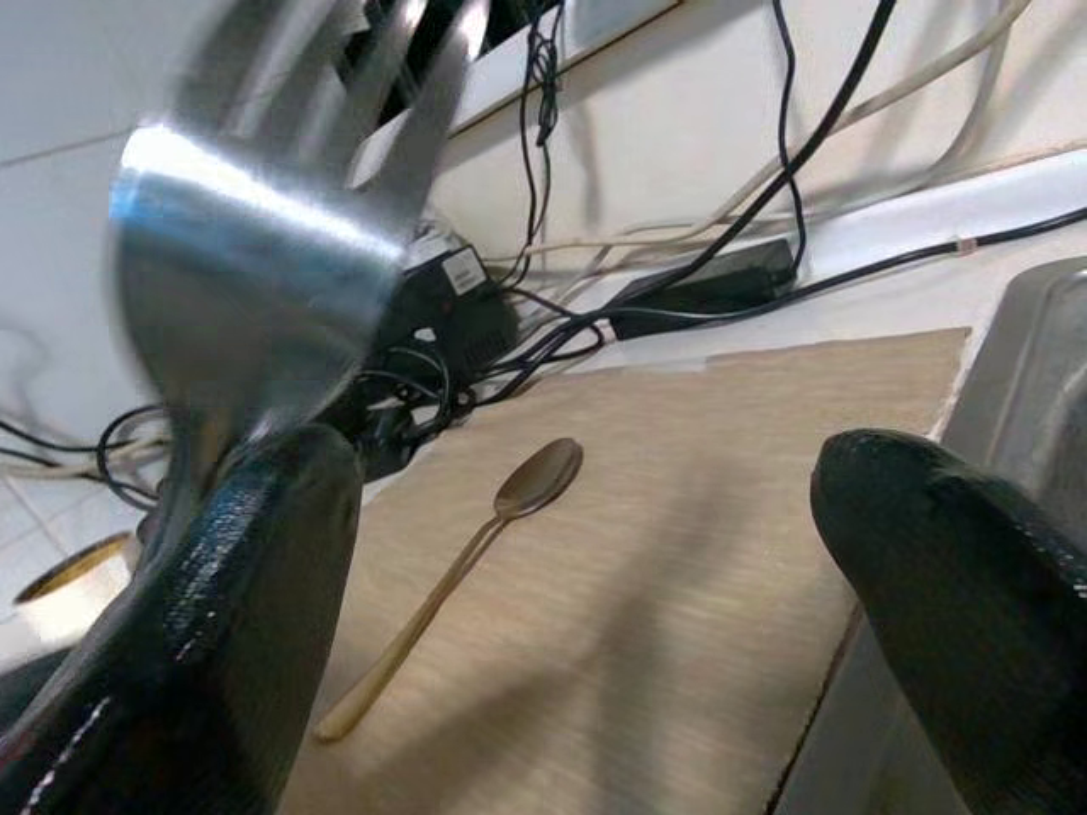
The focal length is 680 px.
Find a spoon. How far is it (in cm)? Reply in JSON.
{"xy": [467, 567], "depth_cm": 31.7}
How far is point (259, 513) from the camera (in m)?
0.073
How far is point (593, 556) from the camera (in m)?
0.279
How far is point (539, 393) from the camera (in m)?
0.498
